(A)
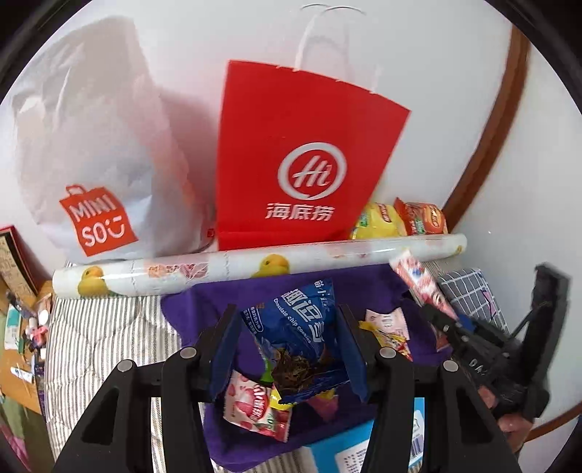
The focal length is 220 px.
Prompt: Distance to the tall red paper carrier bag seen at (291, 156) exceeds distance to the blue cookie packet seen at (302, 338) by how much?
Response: Around 13.0 cm.

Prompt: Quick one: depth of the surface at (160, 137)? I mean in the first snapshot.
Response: Around 18.1 cm.

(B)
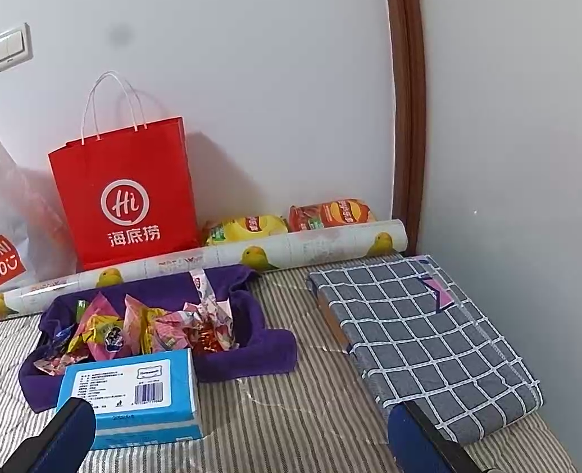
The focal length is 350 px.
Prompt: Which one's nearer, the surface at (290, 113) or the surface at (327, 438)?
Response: The surface at (327, 438).

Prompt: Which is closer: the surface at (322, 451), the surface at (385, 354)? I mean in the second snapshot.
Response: The surface at (322, 451).

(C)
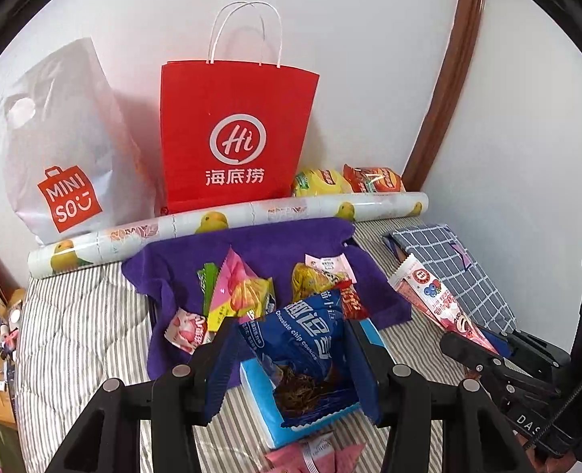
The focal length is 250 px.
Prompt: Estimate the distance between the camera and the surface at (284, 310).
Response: Around 11.1 cm.

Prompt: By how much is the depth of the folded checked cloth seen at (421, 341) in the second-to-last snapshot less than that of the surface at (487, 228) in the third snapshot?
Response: 11.4 cm.

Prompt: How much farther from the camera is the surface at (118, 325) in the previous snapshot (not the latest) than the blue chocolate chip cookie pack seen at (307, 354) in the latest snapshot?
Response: 30.8 cm.

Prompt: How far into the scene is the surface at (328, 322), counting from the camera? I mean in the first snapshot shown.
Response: Around 10.9 cm.

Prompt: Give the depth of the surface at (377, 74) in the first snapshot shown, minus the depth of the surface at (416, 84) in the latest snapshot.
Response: -24.9 cm.

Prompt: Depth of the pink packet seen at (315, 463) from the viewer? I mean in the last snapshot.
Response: Around 14.5 cm.

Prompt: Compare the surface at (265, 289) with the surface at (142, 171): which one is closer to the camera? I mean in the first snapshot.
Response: The surface at (142, 171).

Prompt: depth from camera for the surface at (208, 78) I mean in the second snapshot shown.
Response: Around 60.9 cm.

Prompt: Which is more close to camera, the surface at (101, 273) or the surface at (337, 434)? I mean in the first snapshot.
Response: The surface at (337, 434).

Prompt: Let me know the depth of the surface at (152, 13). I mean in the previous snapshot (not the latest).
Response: Around 52.4 cm.

